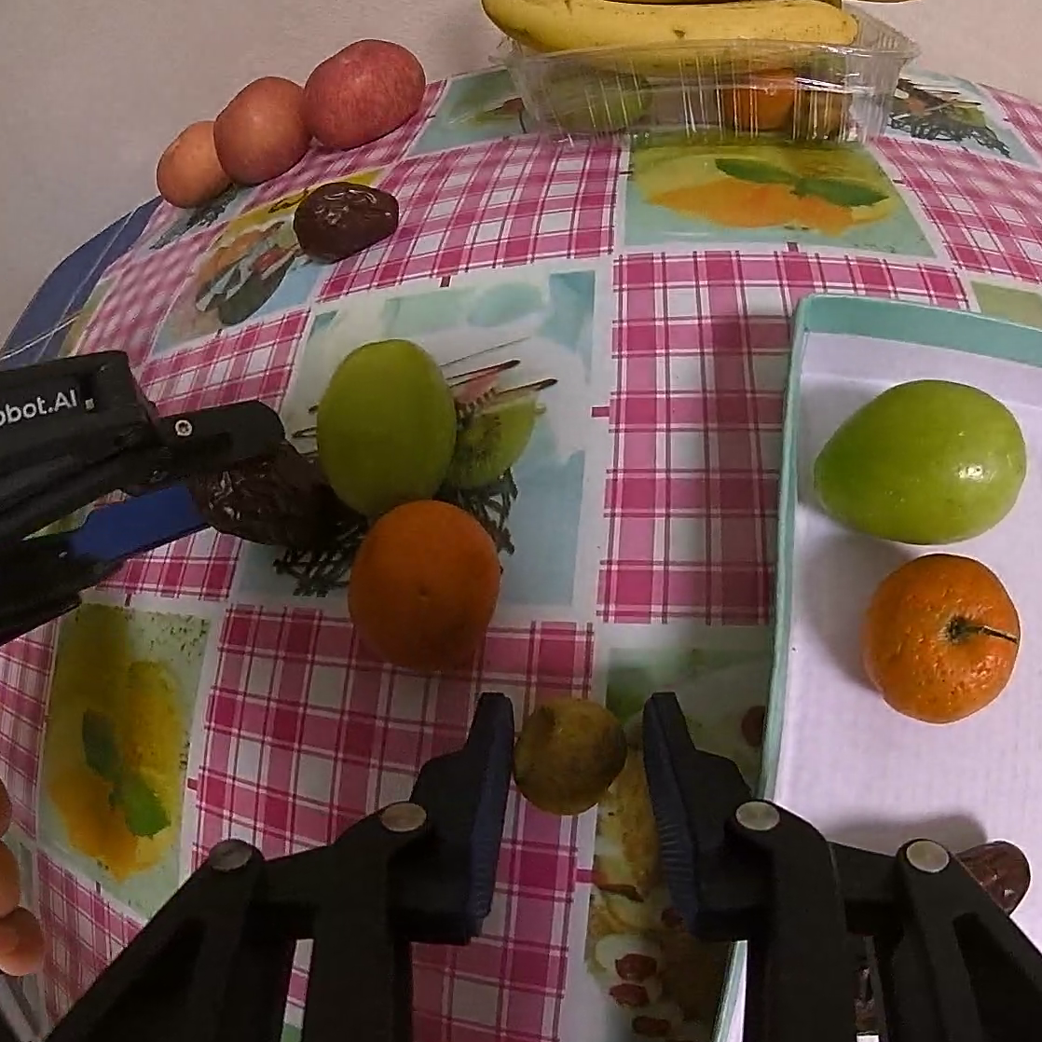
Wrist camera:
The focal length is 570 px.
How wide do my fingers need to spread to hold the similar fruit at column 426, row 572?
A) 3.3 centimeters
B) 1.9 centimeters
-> A) 3.3 centimeters
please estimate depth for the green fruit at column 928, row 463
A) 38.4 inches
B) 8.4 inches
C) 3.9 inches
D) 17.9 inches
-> C) 3.9 inches
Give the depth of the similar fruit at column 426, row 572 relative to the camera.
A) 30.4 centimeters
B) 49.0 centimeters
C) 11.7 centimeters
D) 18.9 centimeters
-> C) 11.7 centimeters
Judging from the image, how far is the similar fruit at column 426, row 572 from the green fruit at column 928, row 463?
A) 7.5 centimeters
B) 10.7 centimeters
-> B) 10.7 centimeters
